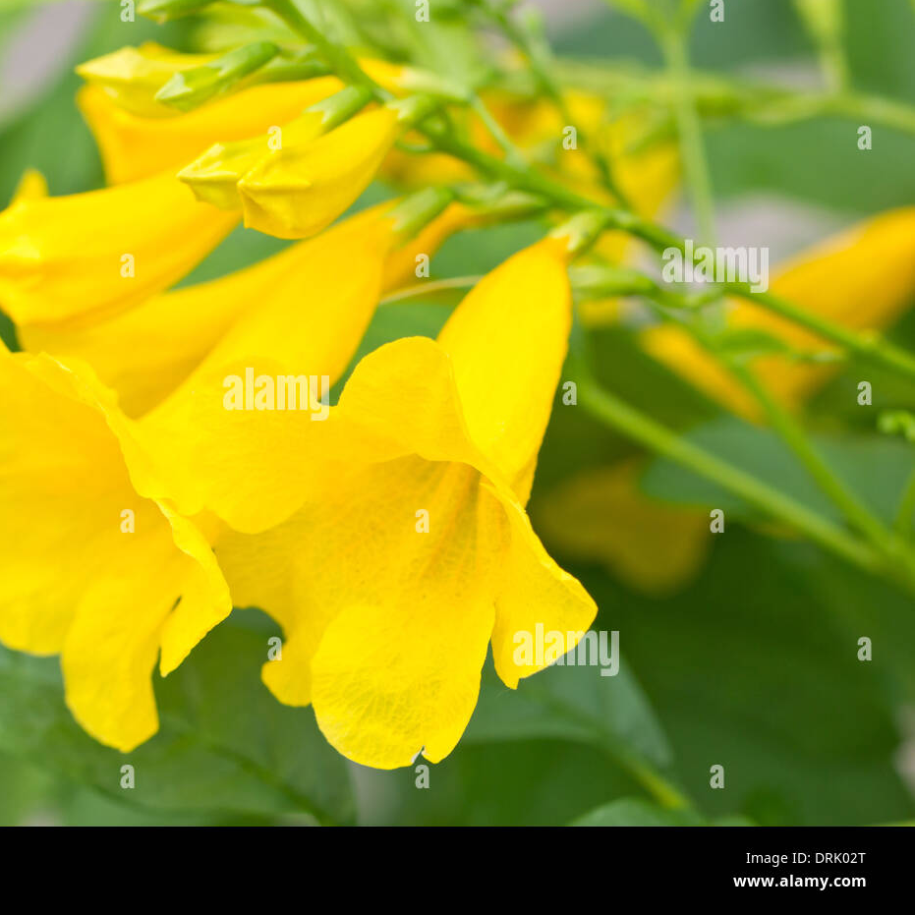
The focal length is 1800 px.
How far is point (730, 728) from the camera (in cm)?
17.6
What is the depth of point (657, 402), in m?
0.19
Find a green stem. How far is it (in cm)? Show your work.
Position in the image: (727, 478)
Opposite edges: (584, 394), (886, 567)
Size in pixels = sqrt((886 - 584)**2 + (567 - 394)**2) = 348 px
True size ~ 2.9 cm
Distance from the camera = focal length * true size / size in pixels = 1800 * 2.9 / 348 = 15.0 cm
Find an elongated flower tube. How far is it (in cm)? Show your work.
Position in the image: (124, 481)
Opposite edges: (6, 642), (373, 208)
Size in pixels = sqrt((373 - 6)**2 + (642 - 208)**2) = 568 px
True size ~ 4.1 cm
Distance from the camera = focal length * true size / size in pixels = 1800 * 4.1 / 568 = 13.0 cm
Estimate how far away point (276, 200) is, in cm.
11.6
